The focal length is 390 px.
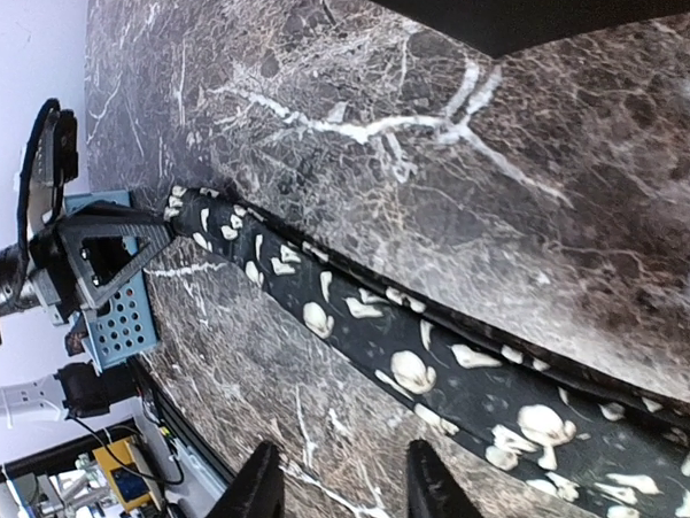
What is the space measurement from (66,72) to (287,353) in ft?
2.301

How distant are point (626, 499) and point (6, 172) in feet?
2.827

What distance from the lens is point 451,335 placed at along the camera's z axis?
140 mm

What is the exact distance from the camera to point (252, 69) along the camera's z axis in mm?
203

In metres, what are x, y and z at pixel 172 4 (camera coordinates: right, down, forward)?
(-0.145, -0.215, 0.262)

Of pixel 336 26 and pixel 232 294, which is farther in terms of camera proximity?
pixel 232 294

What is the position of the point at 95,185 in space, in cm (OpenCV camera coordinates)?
(-41.9, -12.4, 56.4)

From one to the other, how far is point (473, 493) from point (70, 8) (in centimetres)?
89.9

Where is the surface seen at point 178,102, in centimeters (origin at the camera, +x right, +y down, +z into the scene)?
(-13.2, -12.4, 27.6)

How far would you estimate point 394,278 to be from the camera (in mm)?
164

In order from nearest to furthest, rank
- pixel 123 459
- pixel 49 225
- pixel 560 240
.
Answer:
pixel 560 240 → pixel 49 225 → pixel 123 459

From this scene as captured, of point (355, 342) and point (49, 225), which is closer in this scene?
point (355, 342)

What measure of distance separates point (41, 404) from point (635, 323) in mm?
664

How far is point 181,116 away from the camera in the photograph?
277 millimetres

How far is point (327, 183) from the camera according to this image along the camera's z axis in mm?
180

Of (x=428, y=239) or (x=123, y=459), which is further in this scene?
(x=123, y=459)

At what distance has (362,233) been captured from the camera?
0.562 feet

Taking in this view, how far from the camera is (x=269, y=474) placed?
0.257 feet

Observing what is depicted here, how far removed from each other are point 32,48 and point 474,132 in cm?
79.7

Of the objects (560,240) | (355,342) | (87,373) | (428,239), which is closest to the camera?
(560,240)

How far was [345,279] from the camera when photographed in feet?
0.574

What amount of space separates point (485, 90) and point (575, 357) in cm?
9.5

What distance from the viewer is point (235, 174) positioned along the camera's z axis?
9.21 inches
